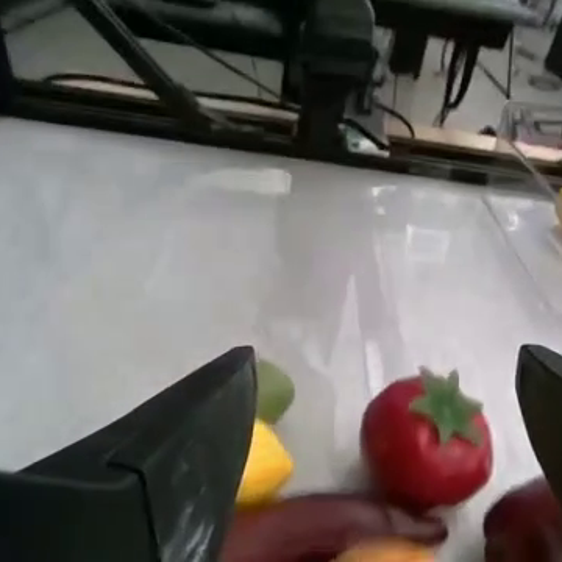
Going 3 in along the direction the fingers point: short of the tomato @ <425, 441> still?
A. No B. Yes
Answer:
B
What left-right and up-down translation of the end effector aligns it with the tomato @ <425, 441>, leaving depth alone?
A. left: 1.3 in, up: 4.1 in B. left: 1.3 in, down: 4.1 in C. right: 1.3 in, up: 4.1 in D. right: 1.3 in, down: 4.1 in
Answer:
D
